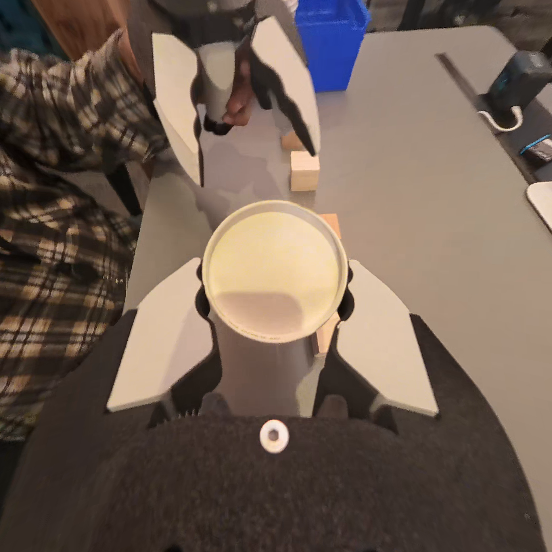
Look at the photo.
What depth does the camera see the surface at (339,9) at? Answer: That's 18.8 in.
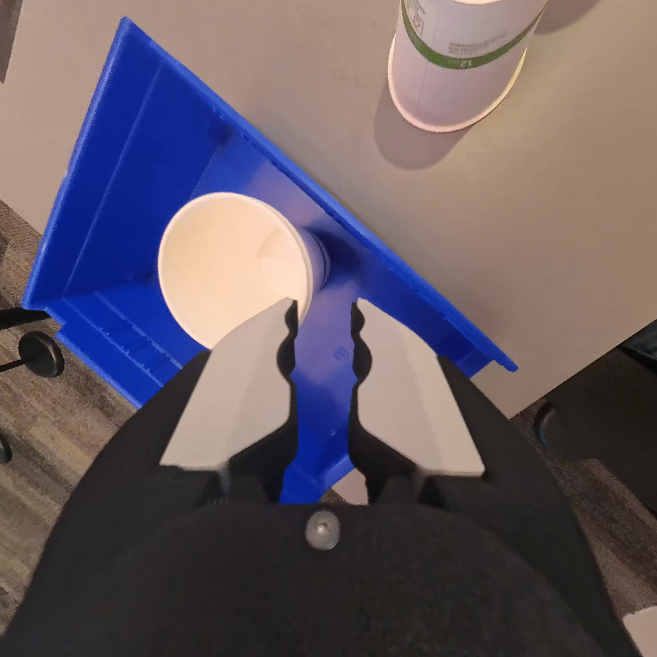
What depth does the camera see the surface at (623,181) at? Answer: That's 8.1 in.
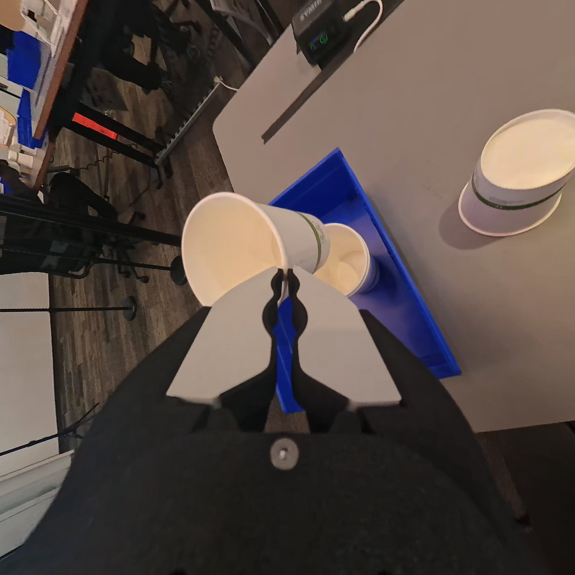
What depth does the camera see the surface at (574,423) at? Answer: That's 15.0 in.
